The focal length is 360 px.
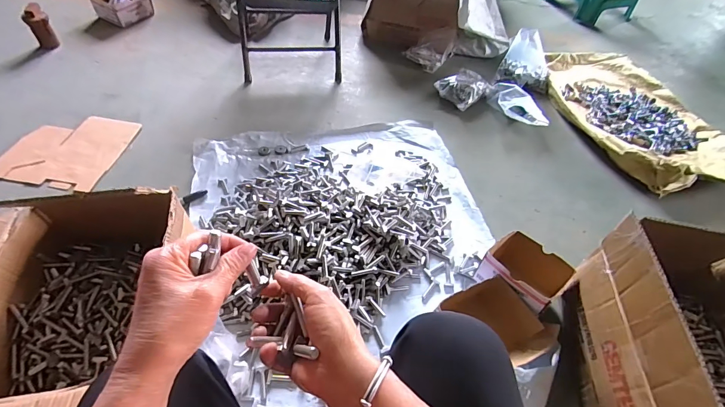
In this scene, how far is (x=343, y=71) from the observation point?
1298mm

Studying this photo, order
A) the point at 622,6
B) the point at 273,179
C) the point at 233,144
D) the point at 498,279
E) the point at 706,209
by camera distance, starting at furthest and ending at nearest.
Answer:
the point at 622,6
the point at 706,209
the point at 233,144
the point at 273,179
the point at 498,279

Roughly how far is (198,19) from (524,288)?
5.075 feet

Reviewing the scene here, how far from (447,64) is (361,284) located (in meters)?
1.015

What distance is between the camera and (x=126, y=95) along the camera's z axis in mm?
1128

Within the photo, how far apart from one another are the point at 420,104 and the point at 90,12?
1.316 meters

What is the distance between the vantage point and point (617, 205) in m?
0.963

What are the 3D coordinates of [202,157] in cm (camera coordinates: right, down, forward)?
(-43.1, -12.5, 96.8)

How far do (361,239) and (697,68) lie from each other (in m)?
1.686

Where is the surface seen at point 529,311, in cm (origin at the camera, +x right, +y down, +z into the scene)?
(31.3, 20.3, 67.5)

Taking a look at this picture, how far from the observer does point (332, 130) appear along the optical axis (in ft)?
3.562

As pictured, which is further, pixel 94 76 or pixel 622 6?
pixel 622 6

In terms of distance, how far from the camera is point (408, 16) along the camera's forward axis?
1347 millimetres

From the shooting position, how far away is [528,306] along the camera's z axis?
0.678 meters

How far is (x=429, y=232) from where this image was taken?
33.63 inches

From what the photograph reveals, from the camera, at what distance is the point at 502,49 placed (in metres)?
1.429

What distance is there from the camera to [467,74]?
124.4 cm

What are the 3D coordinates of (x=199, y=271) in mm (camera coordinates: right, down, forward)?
(-126, 52, 277)

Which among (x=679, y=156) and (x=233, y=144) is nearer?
(x=233, y=144)

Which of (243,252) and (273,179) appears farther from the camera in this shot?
(273,179)

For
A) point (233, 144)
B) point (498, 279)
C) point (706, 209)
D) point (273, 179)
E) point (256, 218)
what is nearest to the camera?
point (498, 279)

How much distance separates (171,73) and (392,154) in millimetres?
819

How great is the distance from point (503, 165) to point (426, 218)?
344mm
